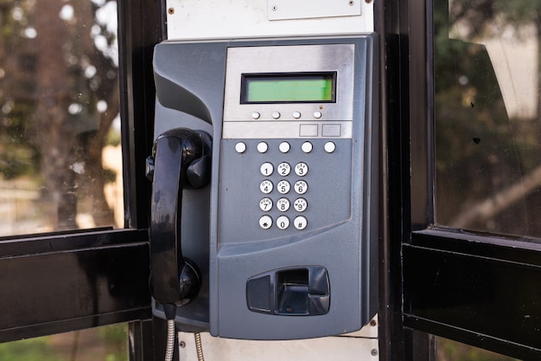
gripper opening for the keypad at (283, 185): 6 cm
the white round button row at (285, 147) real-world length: 13 cm
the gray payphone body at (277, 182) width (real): 28 cm
